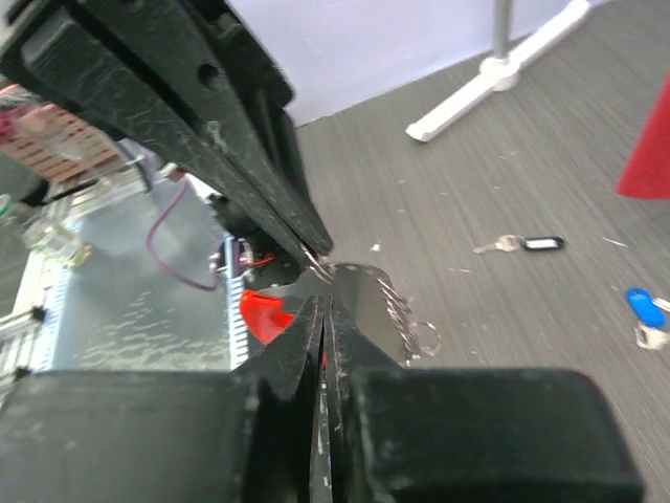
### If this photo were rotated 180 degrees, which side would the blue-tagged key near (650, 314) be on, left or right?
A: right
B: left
B

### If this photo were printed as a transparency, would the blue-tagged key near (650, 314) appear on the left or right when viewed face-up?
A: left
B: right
B

